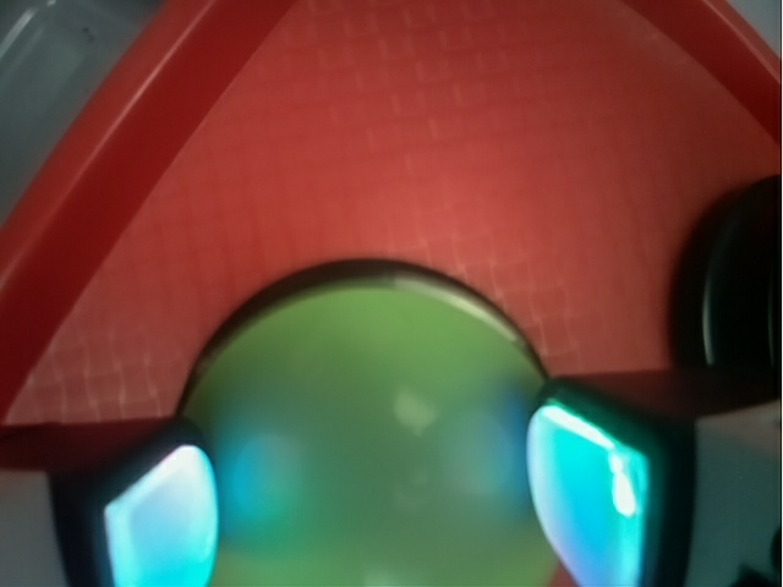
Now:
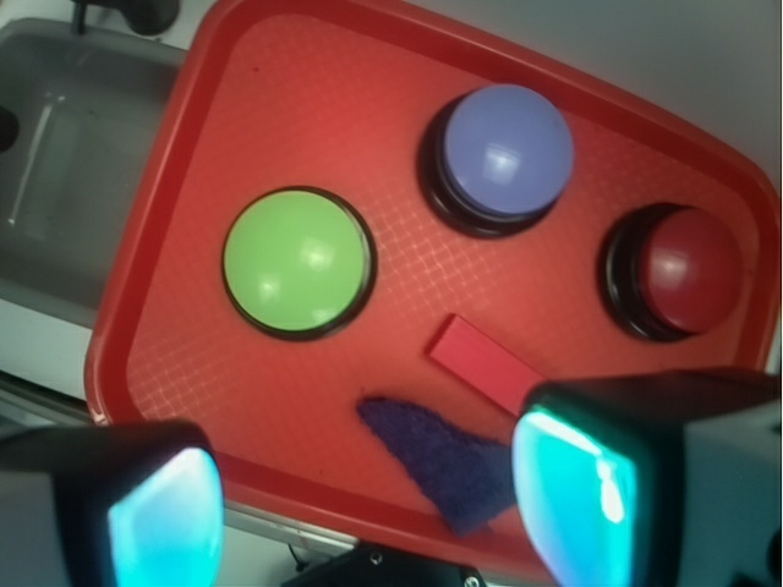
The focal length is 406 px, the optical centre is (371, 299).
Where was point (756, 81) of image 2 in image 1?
out of view
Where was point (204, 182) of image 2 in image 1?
[184, 172]
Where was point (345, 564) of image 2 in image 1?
out of view
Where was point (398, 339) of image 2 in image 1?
out of view
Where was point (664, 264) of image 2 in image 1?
out of view
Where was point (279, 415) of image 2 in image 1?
out of view
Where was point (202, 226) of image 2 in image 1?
[148, 271]
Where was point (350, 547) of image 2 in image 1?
out of view
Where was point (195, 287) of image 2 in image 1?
[94, 405]
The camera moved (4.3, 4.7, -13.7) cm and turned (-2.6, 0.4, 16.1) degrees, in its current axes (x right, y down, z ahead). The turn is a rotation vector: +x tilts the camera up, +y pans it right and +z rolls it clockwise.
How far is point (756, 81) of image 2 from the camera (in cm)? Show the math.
Match in image 1: out of view, so can't triangulate
Depth by eye ~ 25.4 cm
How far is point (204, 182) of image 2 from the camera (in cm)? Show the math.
Match in image 1: (184, 172)
Lens distortion: small
With the camera's turn undone = (184, 172) rotated by (2.6, -0.4, -16.1) degrees = (147, 210)
Parallax in x = 147 - 204 = -57 px
Pixels from centre = 147 - 371 = -224 px
Depth = (focal length * move right - pixels from centre * move ahead) / parallax = (406 * 4.3 - (-224) * (-13.7)) / (-57) = (1745.8 - 3068.8) / (-57) = -1323 / (-57) = 23.2 cm
